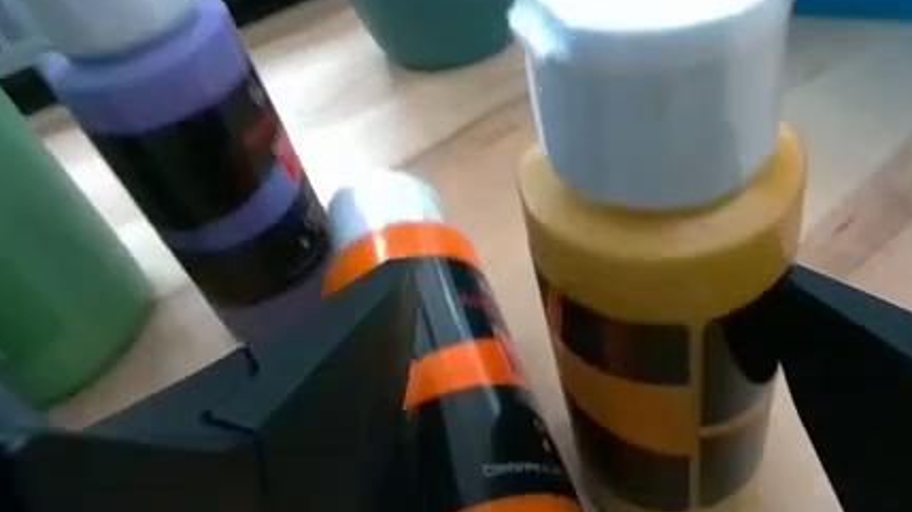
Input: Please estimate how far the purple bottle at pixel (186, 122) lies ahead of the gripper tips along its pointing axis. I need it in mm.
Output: Roughly 25 mm
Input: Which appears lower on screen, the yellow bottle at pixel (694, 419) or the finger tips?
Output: The yellow bottle at pixel (694, 419)
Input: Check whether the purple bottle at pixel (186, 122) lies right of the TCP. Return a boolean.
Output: False
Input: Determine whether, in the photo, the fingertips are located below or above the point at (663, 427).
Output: Above
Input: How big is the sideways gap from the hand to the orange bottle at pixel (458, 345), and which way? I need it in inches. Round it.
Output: 1 in to the left
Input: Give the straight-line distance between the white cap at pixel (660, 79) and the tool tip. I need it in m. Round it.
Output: Roughly 0.05 m
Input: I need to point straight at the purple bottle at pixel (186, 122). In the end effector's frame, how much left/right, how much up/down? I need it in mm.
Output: 74 mm to the left; 20 mm up
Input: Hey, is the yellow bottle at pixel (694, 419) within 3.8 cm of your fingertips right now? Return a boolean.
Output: True
